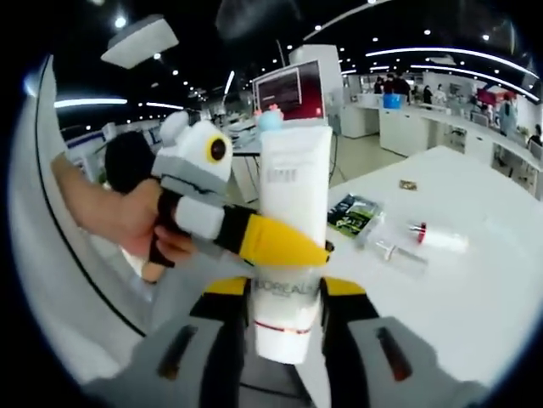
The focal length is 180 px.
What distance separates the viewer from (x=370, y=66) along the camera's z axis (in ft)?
12.460

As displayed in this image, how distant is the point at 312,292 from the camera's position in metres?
0.102

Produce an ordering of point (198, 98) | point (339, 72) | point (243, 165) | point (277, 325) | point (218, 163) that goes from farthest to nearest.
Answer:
point (198, 98), point (339, 72), point (243, 165), point (218, 163), point (277, 325)

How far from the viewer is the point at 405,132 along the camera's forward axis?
2149mm

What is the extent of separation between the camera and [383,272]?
0.272 m

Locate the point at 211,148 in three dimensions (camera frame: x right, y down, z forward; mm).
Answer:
(-67, -47, 153)

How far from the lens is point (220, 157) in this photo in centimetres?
16.4

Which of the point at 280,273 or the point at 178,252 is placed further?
the point at 178,252

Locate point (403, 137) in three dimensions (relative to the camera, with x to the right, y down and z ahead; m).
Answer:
(1.911, -0.980, 2.247)

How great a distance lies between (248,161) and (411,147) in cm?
244.6

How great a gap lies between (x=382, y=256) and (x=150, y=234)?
1.233 ft

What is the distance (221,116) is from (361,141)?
13.147 ft

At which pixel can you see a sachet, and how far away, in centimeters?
(352, 214), 42.8 centimeters

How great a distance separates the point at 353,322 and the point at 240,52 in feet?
16.094

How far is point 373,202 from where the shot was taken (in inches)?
17.65

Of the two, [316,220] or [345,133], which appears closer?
[316,220]

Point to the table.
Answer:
(475,297)

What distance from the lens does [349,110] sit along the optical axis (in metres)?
3.232

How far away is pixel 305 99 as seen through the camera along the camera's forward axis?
0.559 m

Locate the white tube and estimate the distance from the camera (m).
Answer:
[295,191], 0.101 m
